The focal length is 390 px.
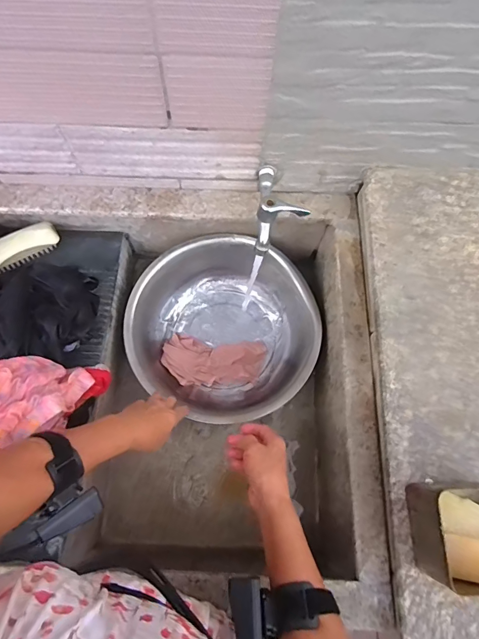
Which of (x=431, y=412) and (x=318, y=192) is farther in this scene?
(x=318, y=192)

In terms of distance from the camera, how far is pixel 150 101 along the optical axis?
1.581 feet

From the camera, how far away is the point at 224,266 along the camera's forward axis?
765mm

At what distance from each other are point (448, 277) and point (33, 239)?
0.657 meters

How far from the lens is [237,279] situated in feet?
2.587

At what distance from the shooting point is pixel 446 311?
1.715ft

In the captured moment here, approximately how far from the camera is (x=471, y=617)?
1.339 feet

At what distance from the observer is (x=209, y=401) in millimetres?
725

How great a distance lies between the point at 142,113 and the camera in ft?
1.641

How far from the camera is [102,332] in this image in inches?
24.92

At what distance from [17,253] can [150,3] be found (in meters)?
0.448

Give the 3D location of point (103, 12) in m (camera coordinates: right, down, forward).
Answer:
(-0.137, -0.305, 0.390)

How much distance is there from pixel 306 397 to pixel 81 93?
59.4 cm

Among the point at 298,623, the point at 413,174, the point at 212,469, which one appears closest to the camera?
the point at 298,623

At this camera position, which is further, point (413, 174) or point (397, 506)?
point (413, 174)

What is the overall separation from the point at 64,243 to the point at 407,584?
0.732m

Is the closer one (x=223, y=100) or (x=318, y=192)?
(x=223, y=100)

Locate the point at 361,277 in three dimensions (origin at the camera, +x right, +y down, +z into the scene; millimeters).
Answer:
(183, -63, 595)

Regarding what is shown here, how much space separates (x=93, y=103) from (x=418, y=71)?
1.265 feet

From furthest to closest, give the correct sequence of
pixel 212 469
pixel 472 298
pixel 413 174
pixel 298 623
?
pixel 212 469, pixel 413 174, pixel 472 298, pixel 298 623

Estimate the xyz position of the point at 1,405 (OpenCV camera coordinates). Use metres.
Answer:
(-0.289, 0.104, 0.455)

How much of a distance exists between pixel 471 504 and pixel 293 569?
0.201 m

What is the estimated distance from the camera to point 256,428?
0.522 meters
